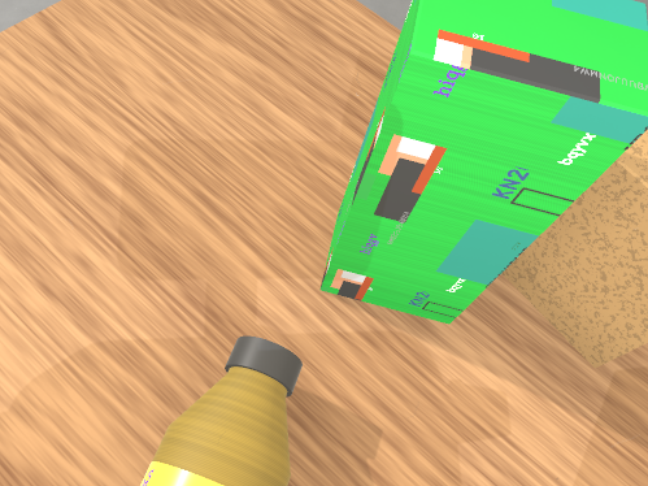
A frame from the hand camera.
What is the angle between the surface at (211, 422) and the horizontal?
Around 33°.

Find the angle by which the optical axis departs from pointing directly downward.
Around 31°.

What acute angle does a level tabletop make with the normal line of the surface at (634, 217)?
Around 0°.

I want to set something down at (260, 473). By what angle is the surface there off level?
Around 33°.

